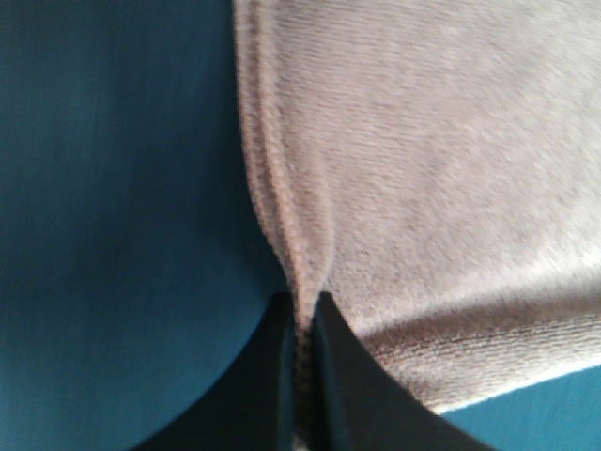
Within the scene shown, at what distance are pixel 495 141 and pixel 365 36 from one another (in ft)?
0.153

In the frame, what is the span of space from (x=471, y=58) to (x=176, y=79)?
76mm

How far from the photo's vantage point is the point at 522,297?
0.139 meters

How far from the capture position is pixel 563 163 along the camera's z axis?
13.4 cm

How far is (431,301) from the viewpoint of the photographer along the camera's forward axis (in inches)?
5.25

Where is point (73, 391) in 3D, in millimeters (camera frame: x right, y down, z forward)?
(-58, 48, 120)

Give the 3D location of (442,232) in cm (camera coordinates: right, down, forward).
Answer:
(4.0, 0.8, 13.0)

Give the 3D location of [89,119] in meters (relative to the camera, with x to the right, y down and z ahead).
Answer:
(-0.046, -0.019, 0.104)

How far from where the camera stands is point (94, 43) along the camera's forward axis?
0.100 meters

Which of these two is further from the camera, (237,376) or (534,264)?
(534,264)

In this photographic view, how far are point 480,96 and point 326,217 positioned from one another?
0.174 feet

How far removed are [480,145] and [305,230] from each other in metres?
0.054

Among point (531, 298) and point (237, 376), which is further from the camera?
point (531, 298)

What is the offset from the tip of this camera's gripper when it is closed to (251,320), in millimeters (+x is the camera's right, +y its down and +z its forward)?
(-13, 1, 10)

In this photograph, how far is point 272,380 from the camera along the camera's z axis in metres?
0.078

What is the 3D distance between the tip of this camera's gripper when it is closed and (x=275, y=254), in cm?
2.0

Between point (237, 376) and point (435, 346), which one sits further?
point (435, 346)

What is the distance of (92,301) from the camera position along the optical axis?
4.54 inches

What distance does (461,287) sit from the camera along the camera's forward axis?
135mm

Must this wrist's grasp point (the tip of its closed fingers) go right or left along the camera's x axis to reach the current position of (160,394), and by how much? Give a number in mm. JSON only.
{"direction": "left", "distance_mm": 38}

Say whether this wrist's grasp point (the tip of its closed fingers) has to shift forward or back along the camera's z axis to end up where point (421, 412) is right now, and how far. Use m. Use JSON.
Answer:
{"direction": "back", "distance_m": 0.052}

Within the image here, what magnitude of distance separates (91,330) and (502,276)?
0.373ft

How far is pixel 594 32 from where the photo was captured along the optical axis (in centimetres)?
12.9

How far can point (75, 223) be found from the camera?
0.357ft
